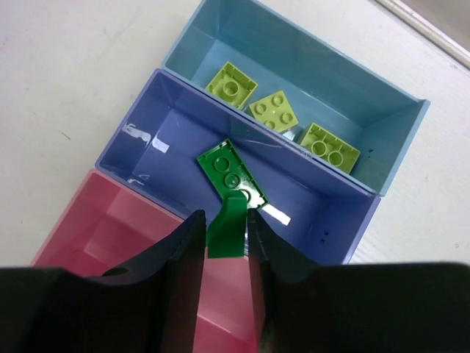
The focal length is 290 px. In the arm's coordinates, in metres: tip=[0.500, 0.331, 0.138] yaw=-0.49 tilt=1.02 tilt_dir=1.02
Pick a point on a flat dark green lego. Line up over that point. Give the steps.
Flat dark green lego: pixel (229, 173)
Where the gripper would land: (226, 216)
Error right in the image ≈ 0.008 m
Error up in the image ≈ 0.036 m
Image right, in the arm's axes = (cos(yaw), sin(yaw)) = (cos(-0.49), sin(-0.49)) = (0.882, -0.471)
Image up, in the arm's axes = (-sin(yaw), cos(yaw)) = (0.471, 0.882)
Move = error right × image right + error up × image up = 0.008 × (0.882, -0.471) + 0.036 × (0.471, 0.882) = (0.024, 0.028) m
New position = tip + move = (0.500, 0.331) + (0.024, 0.028) = (0.524, 0.359) m
Distance to move = √(0.024² + 0.028²) = 0.037 m
Lined up to begin with (within 0.02 m)? 0.037 ≥ 0.02, so no
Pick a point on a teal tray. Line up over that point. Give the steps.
Teal tray: pixel (220, 34)
Where the gripper would land: (226, 216)
Error right in the image ≈ 0.001 m
Error up in the image ≈ 0.156 m
Image right, in the arm's axes = (cos(yaw), sin(yaw)) = (cos(-0.49), sin(-0.49)) = (0.882, -0.471)
Image up, in the arm's axes = (-sin(yaw), cos(yaw)) = (0.471, 0.882)
Move = error right × image right + error up × image up = 0.001 × (0.882, -0.471) + 0.156 × (0.471, 0.882) = (0.074, 0.137) m
New position = tip + move = (0.500, 0.331) + (0.074, 0.137) = (0.574, 0.468) m
Distance to move = √(0.074² + 0.137²) = 0.156 m
Lined up to begin with (within 0.02 m)? 0.156 ≥ 0.02, so no
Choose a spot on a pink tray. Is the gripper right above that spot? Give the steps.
Pink tray: pixel (81, 220)
Where the gripper would land: (226, 216)
Error right in the image ≈ -0.097 m
Error up in the image ≈ -0.002 m
Image right, in the arm's axes = (cos(yaw), sin(yaw)) = (cos(-0.49), sin(-0.49)) = (0.882, -0.471)
Image up, in the arm's axes = (-sin(yaw), cos(yaw)) = (0.471, 0.882)
Move = error right × image right + error up × image up = -0.097 × (0.882, -0.471) + (-0.002) × (0.471, 0.882) = (-0.086, 0.044) m
New position = tip + move = (0.500, 0.331) + (-0.086, 0.044) = (0.414, 0.375) m
Distance to move = √((-0.086)² + 0.044²) = 0.097 m
Lined up (within 0.02 m)? 0.097 ≥ 0.02, so no
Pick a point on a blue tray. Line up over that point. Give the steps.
Blue tray: pixel (155, 118)
Where the gripper would land: (226, 216)
Error right in the image ≈ -0.051 m
Error up in the image ≈ 0.077 m
Image right, in the arm's axes = (cos(yaw), sin(yaw)) = (cos(-0.49), sin(-0.49)) = (0.882, -0.471)
Image up, in the arm's axes = (-sin(yaw), cos(yaw)) = (0.471, 0.882)
Move = error right × image right + error up × image up = -0.051 × (0.882, -0.471) + 0.077 × (0.471, 0.882) = (-0.009, 0.092) m
New position = tip + move = (0.500, 0.331) + (-0.009, 0.092) = (0.491, 0.423) m
Distance to move = √((-0.009)² + 0.092²) = 0.092 m
Lined up to begin with (within 0.02 m)? 0.092 ≥ 0.02, so no
